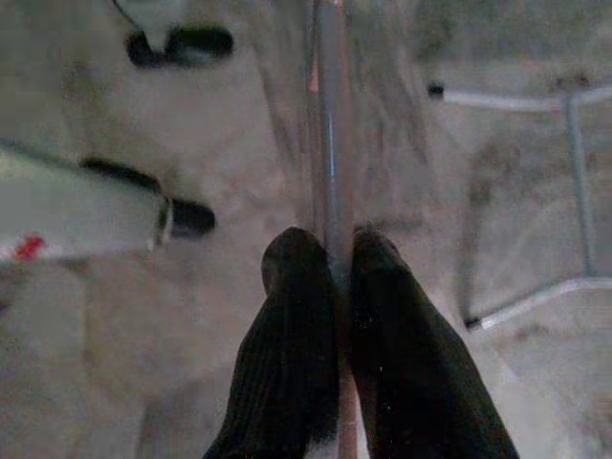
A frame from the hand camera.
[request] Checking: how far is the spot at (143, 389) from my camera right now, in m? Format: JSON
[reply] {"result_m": 0.740}
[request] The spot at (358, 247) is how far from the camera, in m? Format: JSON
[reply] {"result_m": 0.086}
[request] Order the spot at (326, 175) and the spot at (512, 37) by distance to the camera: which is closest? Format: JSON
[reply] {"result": "spot at (326, 175)"}
